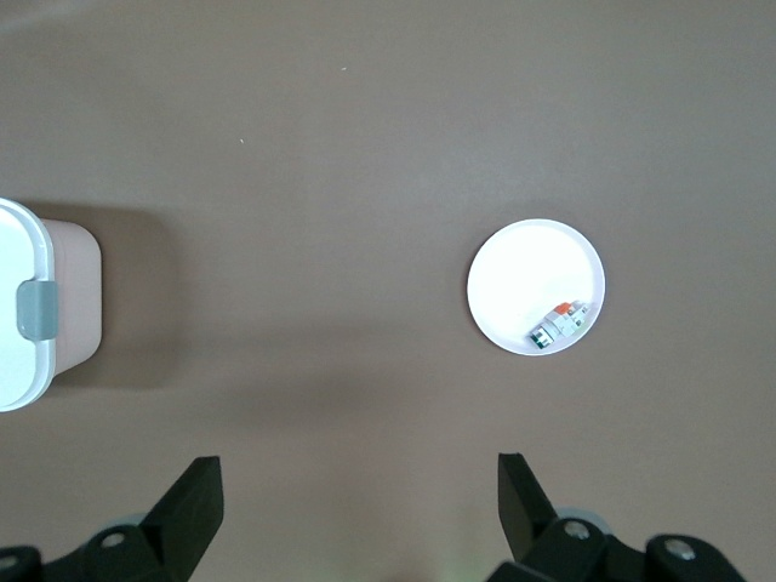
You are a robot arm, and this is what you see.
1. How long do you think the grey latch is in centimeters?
6.3
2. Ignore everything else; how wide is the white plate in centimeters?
18.5
